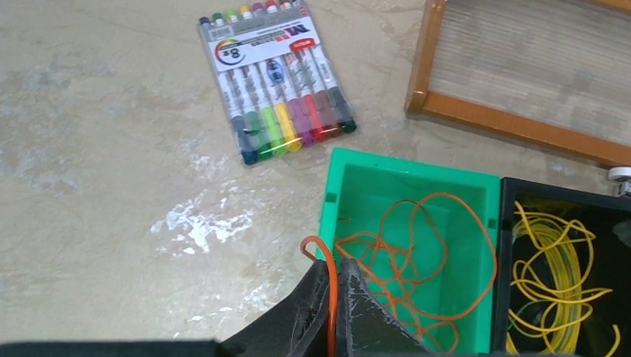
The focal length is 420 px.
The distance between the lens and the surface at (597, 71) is 15.7 inches.
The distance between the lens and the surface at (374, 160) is 11.2 inches.
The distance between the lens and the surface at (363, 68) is 15.4 inches.
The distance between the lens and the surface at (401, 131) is 14.8 inches.
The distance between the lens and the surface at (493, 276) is 10.4 inches.
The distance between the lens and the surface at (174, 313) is 13.1 inches.
